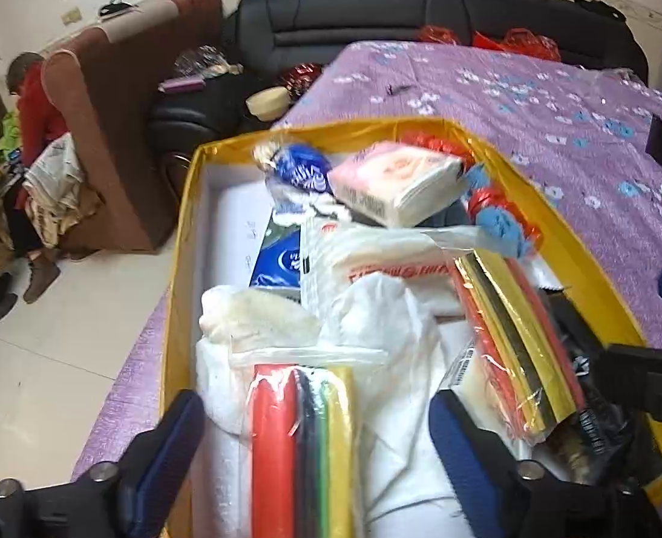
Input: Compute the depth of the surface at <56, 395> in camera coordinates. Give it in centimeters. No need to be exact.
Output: roughly 101 centimeters
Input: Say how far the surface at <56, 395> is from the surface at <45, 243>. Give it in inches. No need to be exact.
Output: roughly 31 inches
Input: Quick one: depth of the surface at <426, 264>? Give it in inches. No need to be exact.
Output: roughly 7 inches
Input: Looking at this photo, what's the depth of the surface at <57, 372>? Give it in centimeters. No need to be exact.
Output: roughly 107 centimeters
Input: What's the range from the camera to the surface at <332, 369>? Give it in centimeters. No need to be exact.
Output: roughly 14 centimeters
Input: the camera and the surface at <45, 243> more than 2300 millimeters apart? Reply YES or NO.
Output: NO
